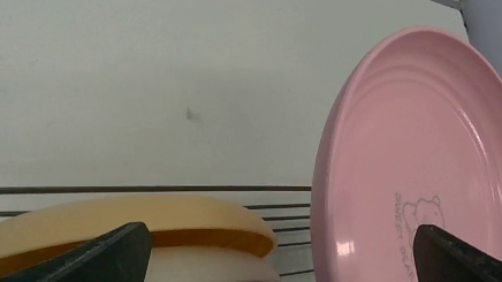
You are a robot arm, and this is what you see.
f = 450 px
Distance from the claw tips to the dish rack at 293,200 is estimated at 36.0 centimetres.
